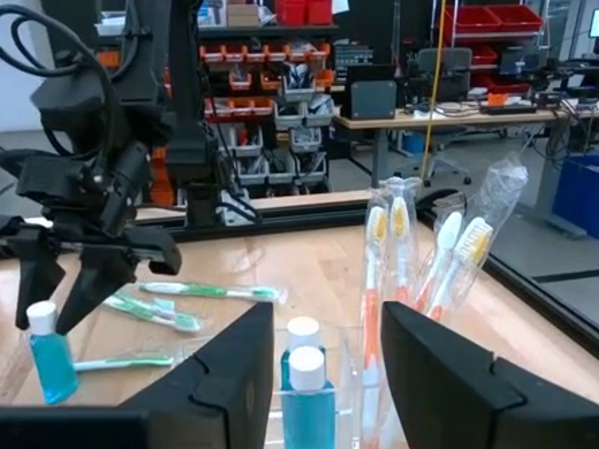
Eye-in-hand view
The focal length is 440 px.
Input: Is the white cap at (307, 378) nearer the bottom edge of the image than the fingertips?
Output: Yes.
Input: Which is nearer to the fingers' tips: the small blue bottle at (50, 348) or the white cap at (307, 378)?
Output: The white cap.
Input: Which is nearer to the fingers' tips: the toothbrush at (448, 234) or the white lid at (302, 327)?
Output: The white lid.
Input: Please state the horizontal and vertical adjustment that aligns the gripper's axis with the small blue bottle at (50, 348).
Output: 20.8 cm to the left and 15.3 cm down.
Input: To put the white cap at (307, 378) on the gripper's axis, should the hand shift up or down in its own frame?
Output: Down.
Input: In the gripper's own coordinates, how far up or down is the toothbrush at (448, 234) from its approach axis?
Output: 5.1 cm down.
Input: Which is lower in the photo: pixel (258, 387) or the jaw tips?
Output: Pixel (258, 387).
